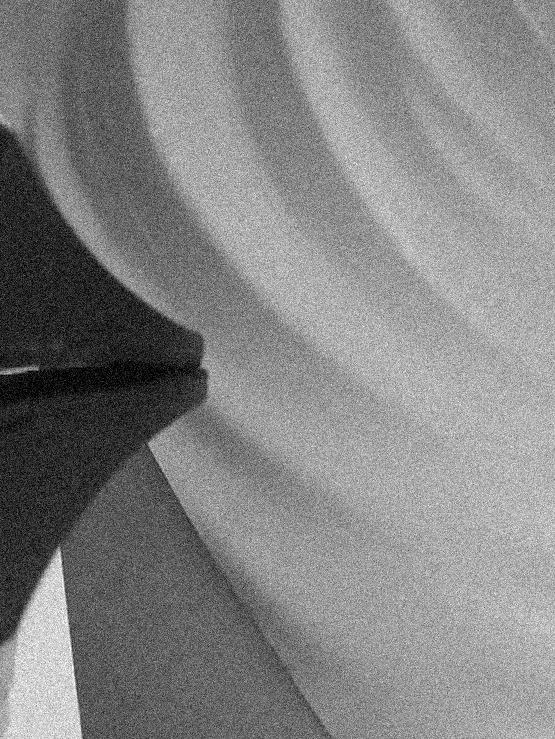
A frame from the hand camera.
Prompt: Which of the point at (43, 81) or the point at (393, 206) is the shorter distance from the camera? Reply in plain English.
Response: Between the point at (43, 81) and the point at (393, 206), the one that comes first in depth is the point at (393, 206).

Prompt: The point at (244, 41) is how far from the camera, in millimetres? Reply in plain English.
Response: Measured from the camera, the point at (244, 41) is 1149 millimeters away.

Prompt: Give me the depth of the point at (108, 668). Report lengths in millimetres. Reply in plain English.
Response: The point at (108, 668) is at a depth of 1084 millimeters.

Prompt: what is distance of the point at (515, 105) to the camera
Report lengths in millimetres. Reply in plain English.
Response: The depth of the point at (515, 105) is 948 millimeters.

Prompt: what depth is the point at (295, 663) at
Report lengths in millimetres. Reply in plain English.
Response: Looking through the camera, the point at (295, 663) is about 986 millimeters away.

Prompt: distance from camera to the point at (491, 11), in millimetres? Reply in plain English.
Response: Seen from the camera, the point at (491, 11) lies at a depth of 972 millimeters.

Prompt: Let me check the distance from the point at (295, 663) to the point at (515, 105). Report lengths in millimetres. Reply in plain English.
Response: In the real scene, the point at (295, 663) and the point at (515, 105) are separated by 941 millimeters, point to point.

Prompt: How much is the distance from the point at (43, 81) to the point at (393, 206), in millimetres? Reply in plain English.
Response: The distance from the point at (43, 81) to the point at (393, 206) is 812 millimeters.

